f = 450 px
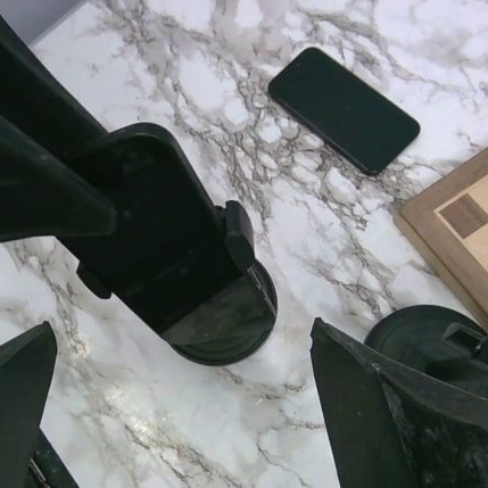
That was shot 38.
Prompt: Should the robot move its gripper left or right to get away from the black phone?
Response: Left

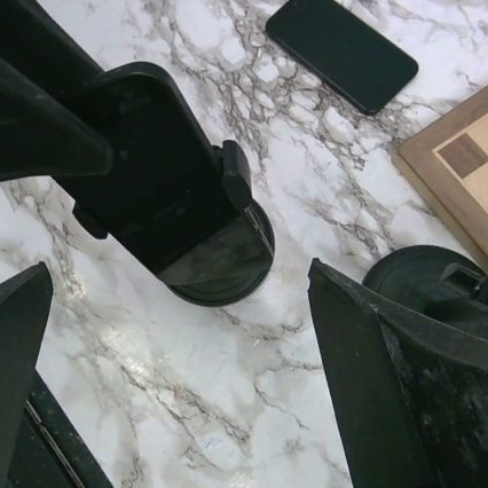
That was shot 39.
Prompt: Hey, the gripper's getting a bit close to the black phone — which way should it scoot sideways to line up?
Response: Right

